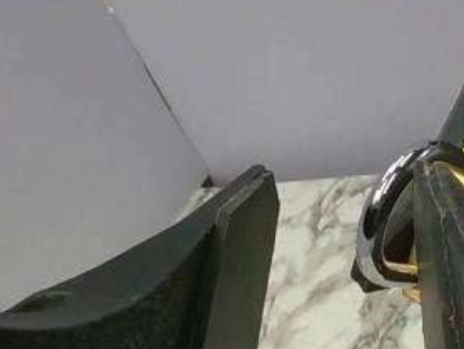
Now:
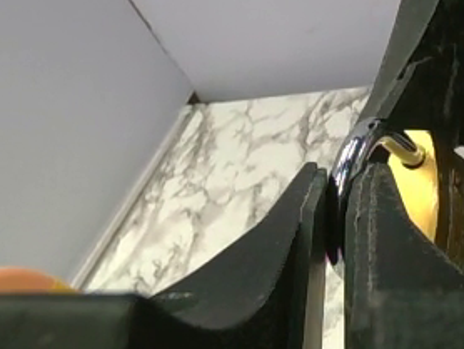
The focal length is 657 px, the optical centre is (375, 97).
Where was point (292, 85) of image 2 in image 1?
[305, 172]
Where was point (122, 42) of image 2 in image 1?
[142, 121]
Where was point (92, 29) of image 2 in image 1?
[114, 107]
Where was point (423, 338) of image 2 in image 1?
on the gripper
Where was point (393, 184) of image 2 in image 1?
moved
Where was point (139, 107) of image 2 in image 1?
[152, 187]
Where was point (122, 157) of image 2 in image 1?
[131, 236]
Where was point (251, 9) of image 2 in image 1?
[269, 94]
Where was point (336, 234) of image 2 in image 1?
on the gripper
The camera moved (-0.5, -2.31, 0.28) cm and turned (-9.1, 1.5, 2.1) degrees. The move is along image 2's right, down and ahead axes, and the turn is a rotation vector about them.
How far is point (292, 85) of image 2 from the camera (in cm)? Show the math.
In image 1: (305, 172)
Lens distortion: small
With the camera's turn undone = (305, 172) rotated by (9.1, -1.5, -2.1) degrees = (289, 70)
Parallax in y = 70 - 85 = -15 px
Pixels from centre = 70 - 97 = -27 px
Depth = (focal length × move down - pixels from centre × move ahead) / parallax = (657 × (-2.31) - (-27) × 0.28) / (-15) = (-1517.67 - (-7.56)) / (-15) = -1510.11 / (-15) = 100.7 cm
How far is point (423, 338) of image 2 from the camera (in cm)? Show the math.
In image 1: it moves with the camera, so can't triangulate
Depth ≈ 3.2 cm
